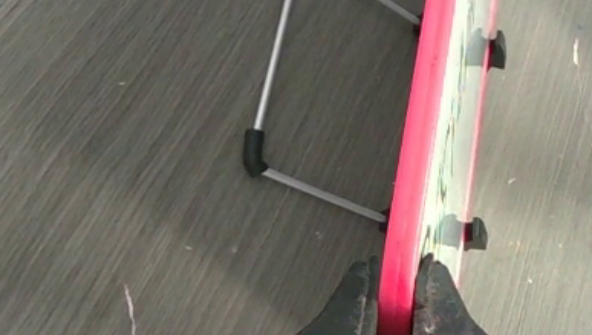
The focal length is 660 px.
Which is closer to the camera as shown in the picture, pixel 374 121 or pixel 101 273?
pixel 101 273

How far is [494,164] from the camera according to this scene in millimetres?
483

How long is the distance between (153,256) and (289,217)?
8.1 cm

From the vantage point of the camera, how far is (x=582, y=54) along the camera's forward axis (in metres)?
0.578

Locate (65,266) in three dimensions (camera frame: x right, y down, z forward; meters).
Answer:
(-0.102, 0.045, 0.316)

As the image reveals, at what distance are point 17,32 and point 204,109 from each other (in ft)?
0.306

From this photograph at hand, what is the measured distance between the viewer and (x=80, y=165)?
33.0 cm

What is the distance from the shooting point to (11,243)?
1.008ft

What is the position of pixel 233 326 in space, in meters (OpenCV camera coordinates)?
(-0.031, 0.083, 0.349)

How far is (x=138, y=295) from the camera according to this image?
1.079ft

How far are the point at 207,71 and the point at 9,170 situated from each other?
0.113m

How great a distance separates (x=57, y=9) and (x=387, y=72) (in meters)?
0.204

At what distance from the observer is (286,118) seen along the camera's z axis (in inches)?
15.57

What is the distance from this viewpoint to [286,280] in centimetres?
37.1

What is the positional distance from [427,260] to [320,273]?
25.4 cm

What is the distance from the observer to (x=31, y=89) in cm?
32.7

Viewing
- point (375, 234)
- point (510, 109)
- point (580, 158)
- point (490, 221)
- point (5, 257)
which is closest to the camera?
point (5, 257)

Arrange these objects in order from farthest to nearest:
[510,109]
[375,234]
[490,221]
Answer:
[510,109], [490,221], [375,234]

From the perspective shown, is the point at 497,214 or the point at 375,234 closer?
the point at 375,234

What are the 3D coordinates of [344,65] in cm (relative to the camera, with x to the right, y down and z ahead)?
(3.3, -6.5, 42.8)

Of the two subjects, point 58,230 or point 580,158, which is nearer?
point 58,230

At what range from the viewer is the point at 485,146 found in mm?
482

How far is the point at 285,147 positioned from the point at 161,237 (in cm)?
9.1
